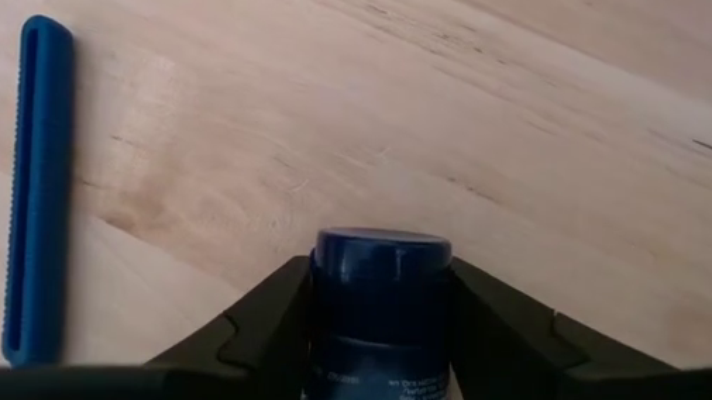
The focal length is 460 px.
Going straight from the small dark blue tube seen at 381,324 to the round cap seen at 381,257 covers 0.013 m.
Going straight from the surface at 520,383 to the surface at 167,233 covers 0.089 m.
Going straight from the surface at 231,96 to the surface at 285,373 covers 0.075 m.
